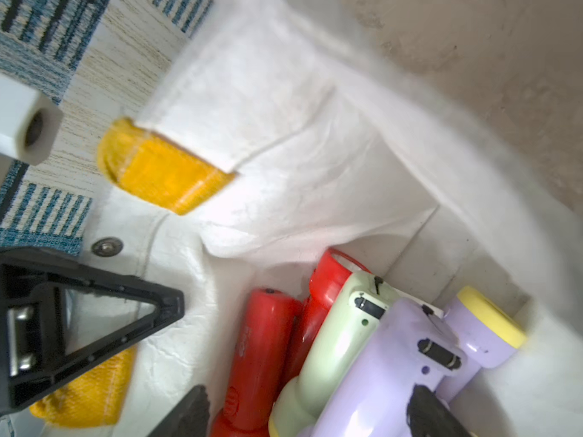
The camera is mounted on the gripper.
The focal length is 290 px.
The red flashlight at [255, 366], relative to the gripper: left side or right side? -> left
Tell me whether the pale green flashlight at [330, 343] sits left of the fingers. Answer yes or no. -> No
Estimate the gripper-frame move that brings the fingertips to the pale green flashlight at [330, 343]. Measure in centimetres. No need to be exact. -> The fingertips will meet the pale green flashlight at [330, 343] after a gripper-frame move of 1 cm right, 4 cm down and 7 cm forward.
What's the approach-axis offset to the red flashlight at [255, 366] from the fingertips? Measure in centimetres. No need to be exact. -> About 8 cm.
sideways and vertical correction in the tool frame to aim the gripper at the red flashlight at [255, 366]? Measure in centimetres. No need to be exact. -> The sideways and vertical offset from the gripper's axis to the red flashlight at [255, 366] is 4 cm left and 7 cm down.
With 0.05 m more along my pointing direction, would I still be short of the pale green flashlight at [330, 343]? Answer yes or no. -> Yes
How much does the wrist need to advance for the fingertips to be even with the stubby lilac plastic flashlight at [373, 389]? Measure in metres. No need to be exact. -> Around 0.03 m to go.
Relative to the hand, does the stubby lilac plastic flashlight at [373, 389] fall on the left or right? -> For the stubby lilac plastic flashlight at [373, 389], it's right.
